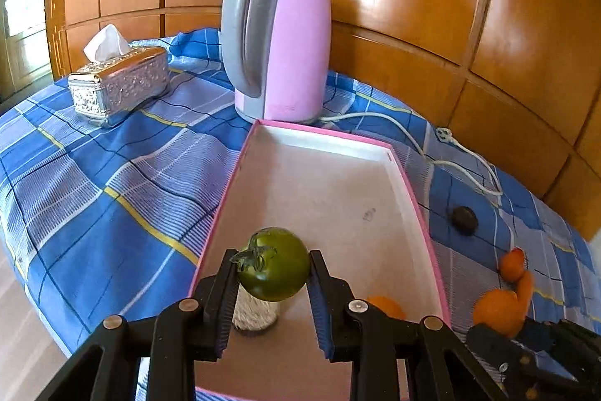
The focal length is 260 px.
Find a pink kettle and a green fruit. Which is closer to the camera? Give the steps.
Pink kettle: pixel (277, 6), depth ~ 25.3 cm
Green fruit: pixel (274, 264), depth ~ 10.0 cm
Comparison: 10.0 < 25.3
Closer: green fruit
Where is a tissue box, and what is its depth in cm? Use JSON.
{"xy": [106, 90], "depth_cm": 31.5}
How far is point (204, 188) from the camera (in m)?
0.255
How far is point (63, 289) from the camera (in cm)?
15.5
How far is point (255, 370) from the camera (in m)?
0.140
